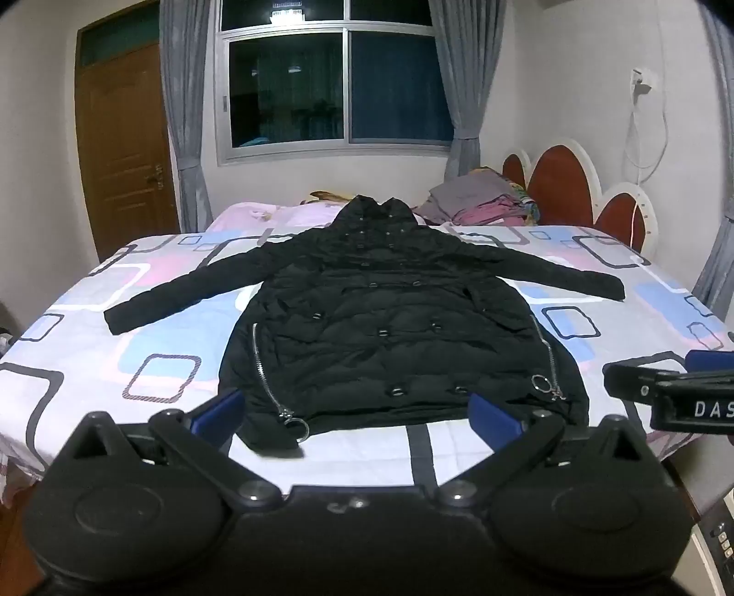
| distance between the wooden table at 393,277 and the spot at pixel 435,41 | not in frame |
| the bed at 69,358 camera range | 44.0 centimetres |
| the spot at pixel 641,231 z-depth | 104.1 centimetres |
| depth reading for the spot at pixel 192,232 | 200.2 centimetres |
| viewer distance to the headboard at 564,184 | 150.5 centimetres |
